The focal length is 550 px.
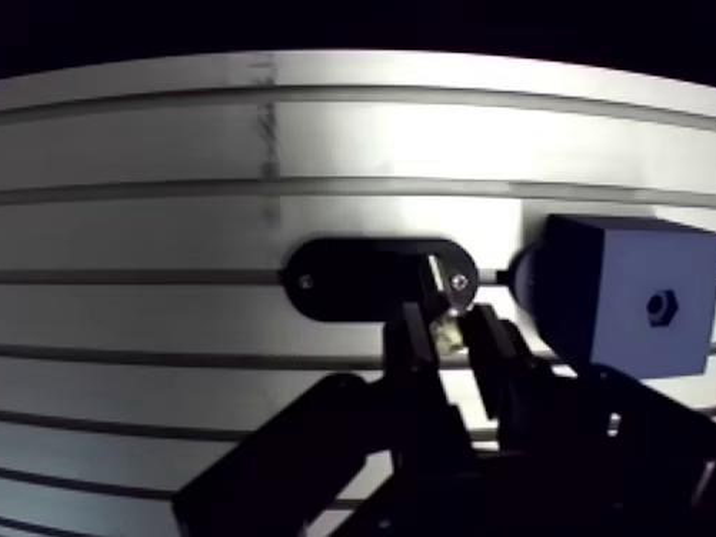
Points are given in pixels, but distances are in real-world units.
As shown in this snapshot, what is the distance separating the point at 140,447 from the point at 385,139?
241mm

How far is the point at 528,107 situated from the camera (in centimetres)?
28.9

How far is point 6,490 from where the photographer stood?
0.325 m

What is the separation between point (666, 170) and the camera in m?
0.292

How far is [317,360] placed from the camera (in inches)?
12.38

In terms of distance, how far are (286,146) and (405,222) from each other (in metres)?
0.075

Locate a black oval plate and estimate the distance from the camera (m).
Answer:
[370, 279], 0.289 m

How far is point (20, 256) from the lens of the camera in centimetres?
29.1

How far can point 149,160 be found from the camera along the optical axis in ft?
0.929

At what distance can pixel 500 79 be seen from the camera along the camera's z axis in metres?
0.280

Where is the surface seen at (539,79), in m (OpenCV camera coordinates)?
(0.101, -0.105, 0.280)

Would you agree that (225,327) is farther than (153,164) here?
Yes

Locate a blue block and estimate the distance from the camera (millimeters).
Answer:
(633,293), 233 millimeters

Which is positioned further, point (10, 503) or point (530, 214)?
point (10, 503)

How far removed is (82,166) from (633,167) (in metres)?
0.321

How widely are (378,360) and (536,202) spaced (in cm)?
12.8

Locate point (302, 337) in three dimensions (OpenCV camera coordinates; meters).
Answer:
(-0.031, 0.039, 0.306)

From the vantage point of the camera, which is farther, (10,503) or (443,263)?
(10,503)

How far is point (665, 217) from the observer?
29.8cm
